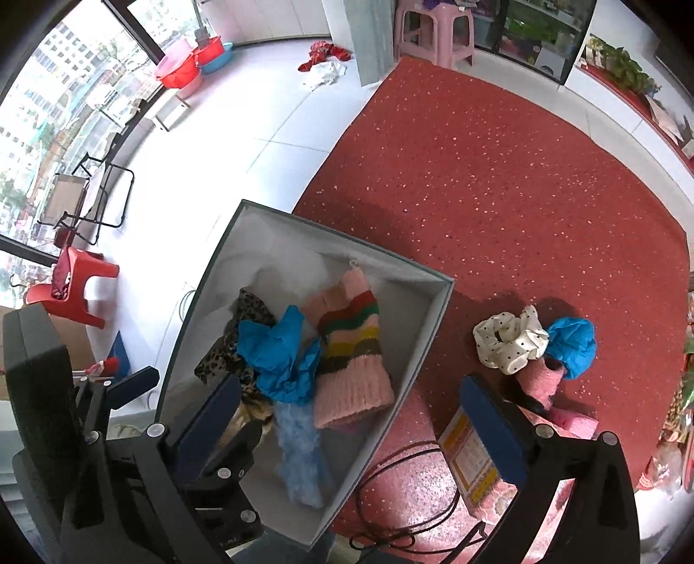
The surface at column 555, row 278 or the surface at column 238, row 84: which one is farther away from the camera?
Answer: Of the surface at column 555, row 278 and the surface at column 238, row 84, the more remote from the camera is the surface at column 238, row 84.
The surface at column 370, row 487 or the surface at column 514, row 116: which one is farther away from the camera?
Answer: Of the surface at column 370, row 487 and the surface at column 514, row 116, the more remote from the camera is the surface at column 514, row 116.
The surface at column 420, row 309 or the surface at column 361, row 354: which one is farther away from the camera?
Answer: Of the surface at column 420, row 309 and the surface at column 361, row 354, the more remote from the camera is the surface at column 420, row 309.
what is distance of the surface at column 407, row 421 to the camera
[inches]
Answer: The depth of the surface at column 407, row 421 is 9.9 inches.
